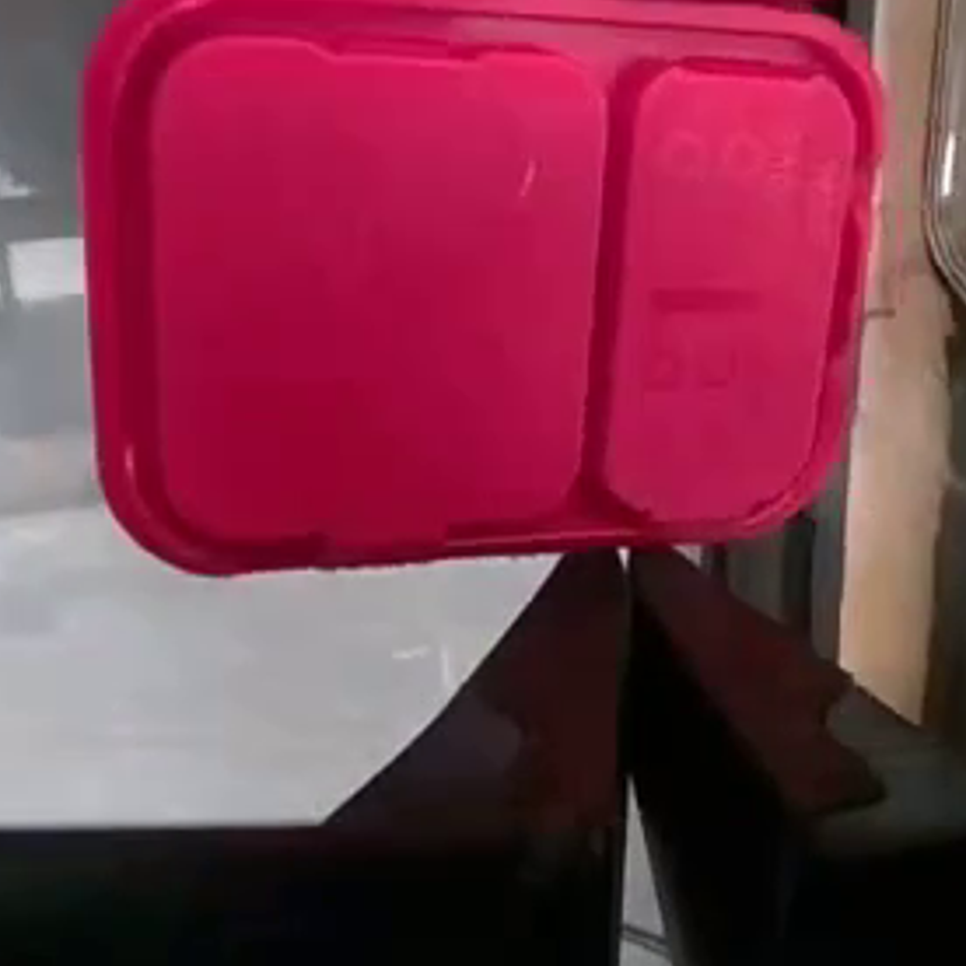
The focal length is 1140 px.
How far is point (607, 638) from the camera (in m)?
0.082
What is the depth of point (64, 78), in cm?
15.8
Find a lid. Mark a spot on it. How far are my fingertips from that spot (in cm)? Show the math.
Where the fingertips would meet: at (633, 589), depth ≈ 10.9 cm
Lid: at (477, 211), depth ≈ 8.9 cm
Ahead = object depth - fingertip depth = 8.9 - 10.9 = -2.0 cm
Right of the fingertips ≈ -1.4 cm
Down from the fingertips ≈ -3.3 cm
Distance = sqrt(ahead^2 + right^2 + down^2) = sqrt((-2.0)^2 + (-1.4)^2 + (-3.3)^2) = 4.1 cm
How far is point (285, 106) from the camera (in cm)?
8.3
